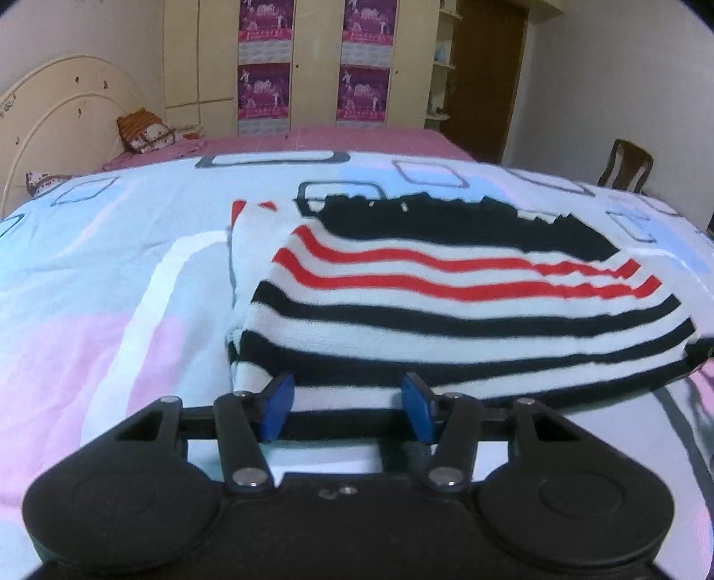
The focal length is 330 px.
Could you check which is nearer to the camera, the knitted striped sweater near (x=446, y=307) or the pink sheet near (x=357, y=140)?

The knitted striped sweater, I think.

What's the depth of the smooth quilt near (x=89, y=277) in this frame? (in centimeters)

Maybe 21.6 centimeters.

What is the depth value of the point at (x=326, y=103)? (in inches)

The point at (x=326, y=103) sits about 87.2 inches away.

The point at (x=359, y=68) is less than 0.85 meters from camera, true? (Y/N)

N

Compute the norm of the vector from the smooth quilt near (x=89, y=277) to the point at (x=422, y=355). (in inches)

Just about 10.7 inches.

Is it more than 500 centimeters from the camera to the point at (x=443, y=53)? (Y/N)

N

